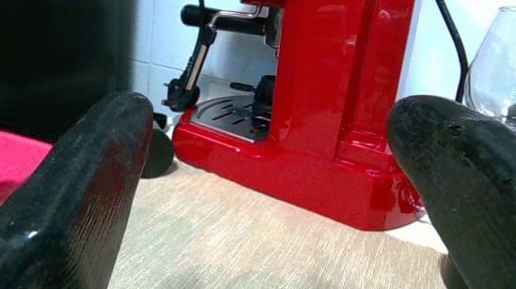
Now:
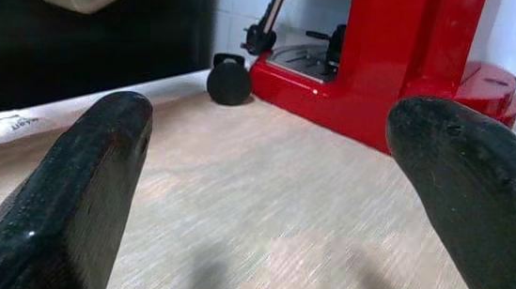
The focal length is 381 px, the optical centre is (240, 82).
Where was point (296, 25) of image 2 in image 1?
[219, 75]
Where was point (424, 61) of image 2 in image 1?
[353, 116]
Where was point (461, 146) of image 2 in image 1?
on the gripper
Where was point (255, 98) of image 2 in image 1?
[178, 165]
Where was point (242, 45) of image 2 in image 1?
[164, 102]
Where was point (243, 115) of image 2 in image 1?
[166, 189]
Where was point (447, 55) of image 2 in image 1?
[374, 109]
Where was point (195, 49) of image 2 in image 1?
hidden
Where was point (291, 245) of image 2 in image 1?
out of view
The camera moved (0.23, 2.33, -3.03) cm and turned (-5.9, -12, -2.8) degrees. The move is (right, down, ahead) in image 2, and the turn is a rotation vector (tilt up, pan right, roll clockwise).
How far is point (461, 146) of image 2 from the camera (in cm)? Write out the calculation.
Match in image 1: it moves with the camera, so can't triangulate
Depth ≈ 7.2 cm
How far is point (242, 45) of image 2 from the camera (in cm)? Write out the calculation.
Match in image 1: (164, 102)
Lens distortion: small
With the camera's turn undone = (164, 102) rotated by (5.9, 12, 2.8) degrees = (245, 61)
Disparity in y = 61 − 45 = 16 px
Pixels from centre = 61 − 82 = -21 px
Depth = (focal length × move down − pixels from centre × move ahead) / disparity = (381 × 2.33 − (-21) × (-3.03)) / 16 = (887.73 − 63.63) / 16 = 824.1 / 16 = 51.5 cm
